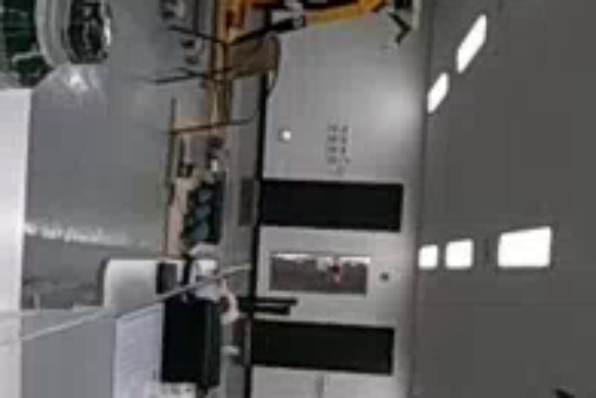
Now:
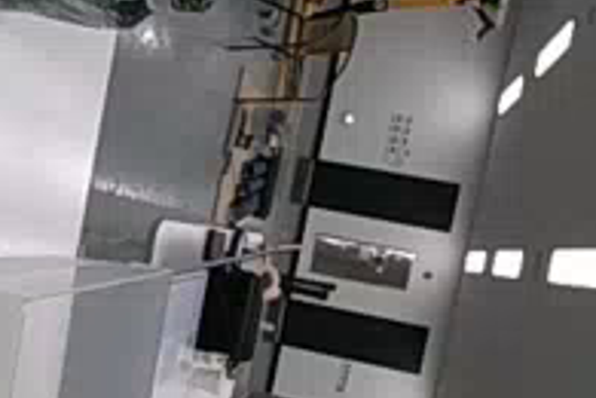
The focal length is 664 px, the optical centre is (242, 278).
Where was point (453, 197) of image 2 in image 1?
[398, 197]
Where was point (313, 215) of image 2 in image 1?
[265, 234]
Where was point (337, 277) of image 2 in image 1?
[297, 291]
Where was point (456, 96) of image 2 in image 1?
[387, 100]
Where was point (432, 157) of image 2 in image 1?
[372, 162]
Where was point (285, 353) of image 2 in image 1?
[257, 374]
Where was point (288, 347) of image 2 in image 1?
[259, 367]
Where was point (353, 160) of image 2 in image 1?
[296, 175]
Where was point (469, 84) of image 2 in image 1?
[396, 86]
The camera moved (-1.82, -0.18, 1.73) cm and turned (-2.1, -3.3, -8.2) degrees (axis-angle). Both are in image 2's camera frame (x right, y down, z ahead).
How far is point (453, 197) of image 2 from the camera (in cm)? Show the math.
In image 1: (398, 197)
Lens distortion: small
With the camera's turn undone = (398, 197) rotated by (2.1, 3.3, 8.2) degrees = (452, 197)
Shift in x = 452 - 453 = -1 px, too small to triangulate
Depth by eye ≈ 695.5 cm
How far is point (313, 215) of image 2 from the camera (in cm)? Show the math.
In image 1: (265, 234)
Lens distortion: small
With the camera's turn undone = (265, 234) rotated by (2.1, 3.3, 8.2) degrees = (311, 216)
Shift in x = 311 - 313 = -2 px, too small to triangulate
Depth by eye ≈ 685.7 cm
